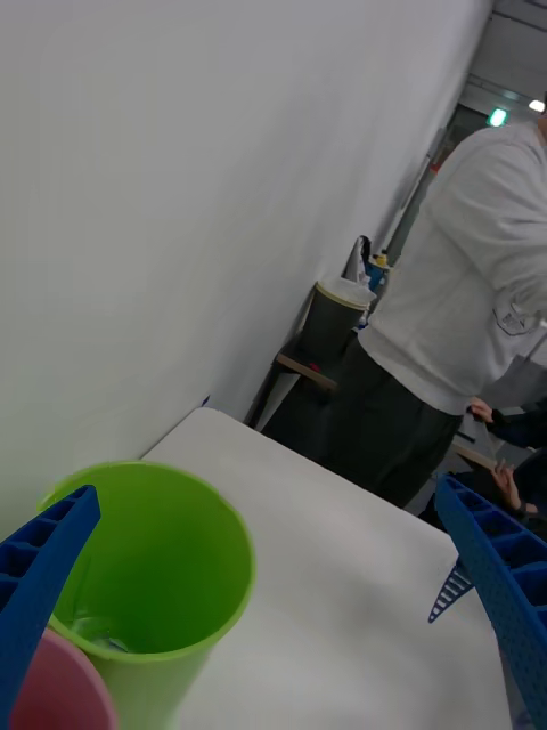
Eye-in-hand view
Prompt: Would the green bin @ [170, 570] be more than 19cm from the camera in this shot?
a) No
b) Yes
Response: b) Yes

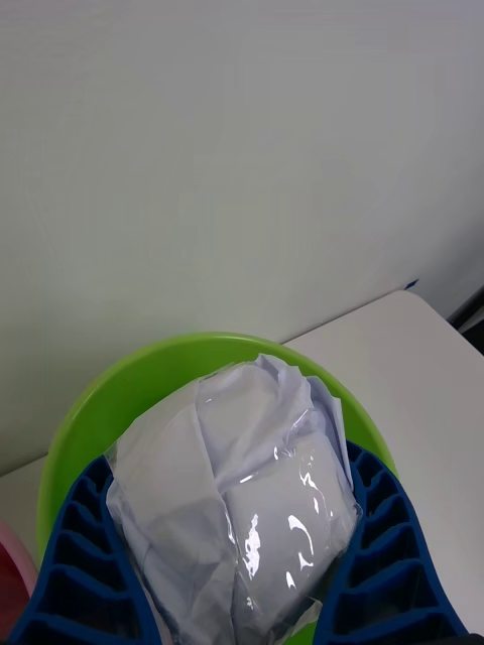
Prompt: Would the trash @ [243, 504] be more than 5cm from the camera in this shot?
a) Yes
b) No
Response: a) Yes

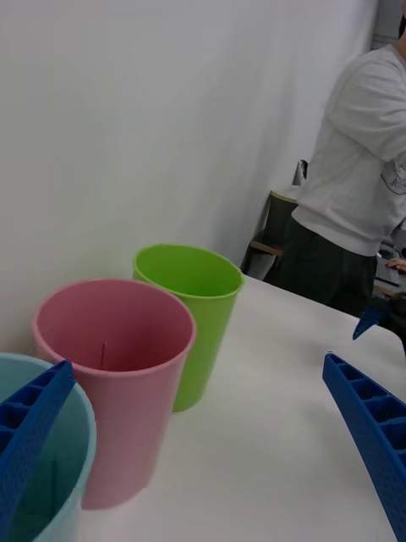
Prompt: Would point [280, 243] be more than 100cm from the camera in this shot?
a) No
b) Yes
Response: b) Yes

